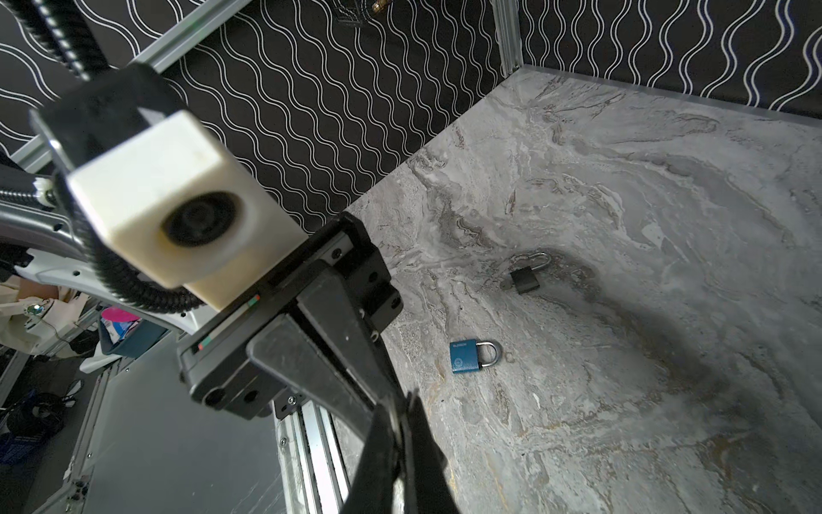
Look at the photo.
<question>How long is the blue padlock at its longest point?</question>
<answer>Roughly 63 mm.</answer>
